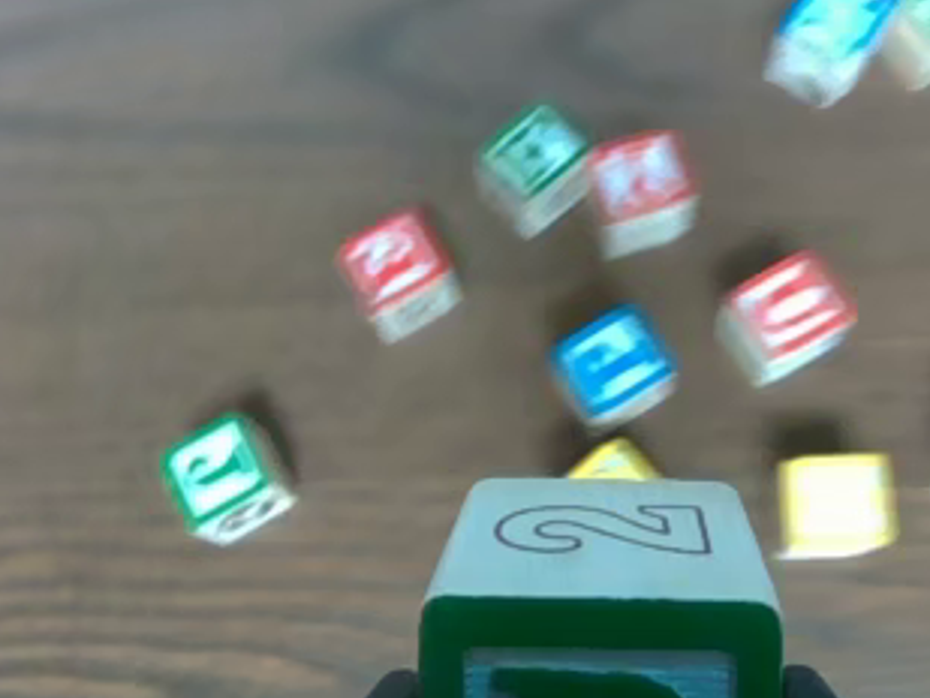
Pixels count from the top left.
For a person facing the camera, which one is on their right, the yellow-faced cube at (x=841, y=497) or the green-lettered cube at (x=531, y=166)?
1. the green-lettered cube
2. the yellow-faced cube
1
Which is safer from a crop that removes the top part of the photo, the yellow-faced cube at (x=841, y=497) or the green-lettered cube at (x=531, y=166)?
1. the green-lettered cube
2. the yellow-faced cube
2
If the camera moved only as far as the green-lettered cube at (x=531, y=166) is away, would it still fall short of the green-marked cube at (x=600, y=609)?
1. yes
2. no
2
If the yellow-faced cube at (x=841, y=497) were shoved straight toward the green-lettered cube at (x=531, y=166), which way would it slide in the camera's view, right or left?
1. right
2. left
2
